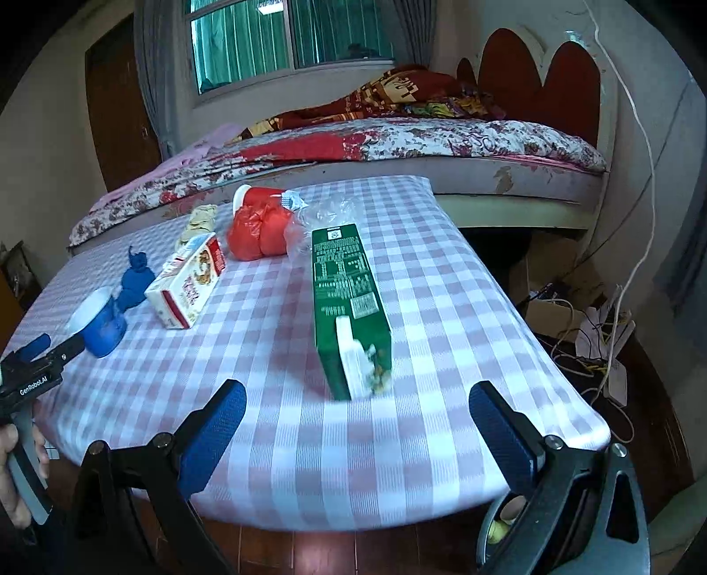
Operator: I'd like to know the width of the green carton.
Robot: 36 millimetres.
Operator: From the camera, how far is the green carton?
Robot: 132 millimetres.
